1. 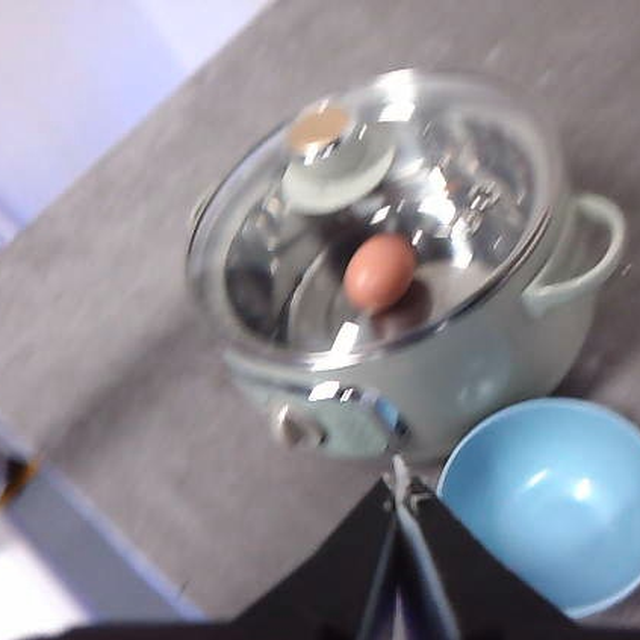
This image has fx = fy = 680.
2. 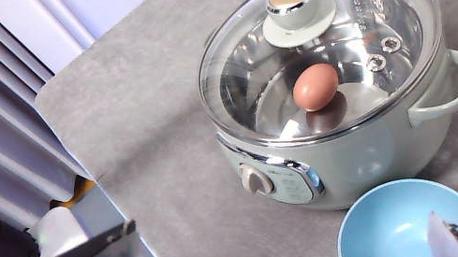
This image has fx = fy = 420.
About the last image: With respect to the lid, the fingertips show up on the left side of the frame.
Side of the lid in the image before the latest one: right.
